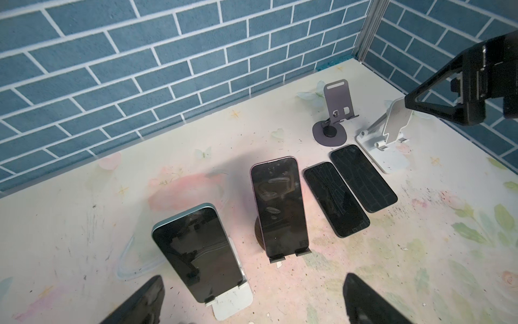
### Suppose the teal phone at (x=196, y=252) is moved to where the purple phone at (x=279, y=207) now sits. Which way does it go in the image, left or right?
Right.

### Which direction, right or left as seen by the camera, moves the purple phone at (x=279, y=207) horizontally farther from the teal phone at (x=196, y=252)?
Right.

